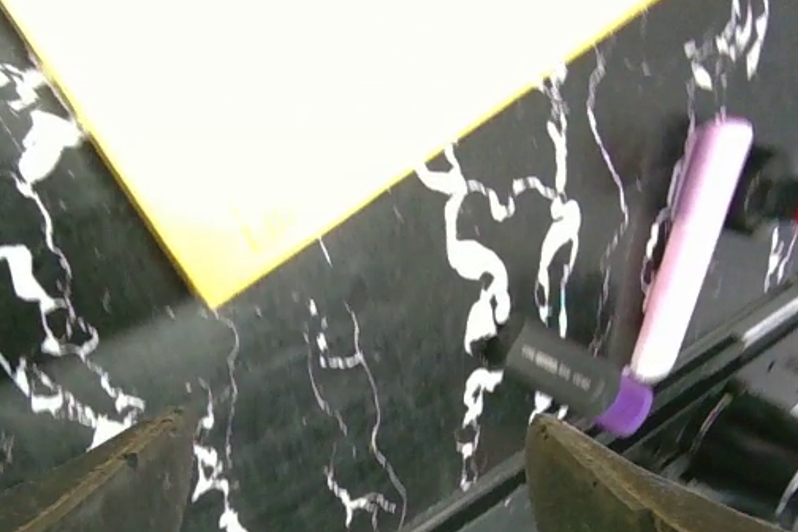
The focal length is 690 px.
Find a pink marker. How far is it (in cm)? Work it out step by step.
Location: (721, 138)
Edge pixels: (641, 381), (729, 117)
Apparent size = √((729 - 641)² + (381 - 117)²) = 278 px
Physical size ≈ 12.2 cm
Depth = focal length · physical size / apparent size = 690 · 12.2 / 278 = 30.3 cm
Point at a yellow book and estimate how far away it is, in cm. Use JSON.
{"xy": [268, 83], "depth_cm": 18.1}
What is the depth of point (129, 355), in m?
0.193
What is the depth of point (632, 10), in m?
0.239
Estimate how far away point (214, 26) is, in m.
0.169
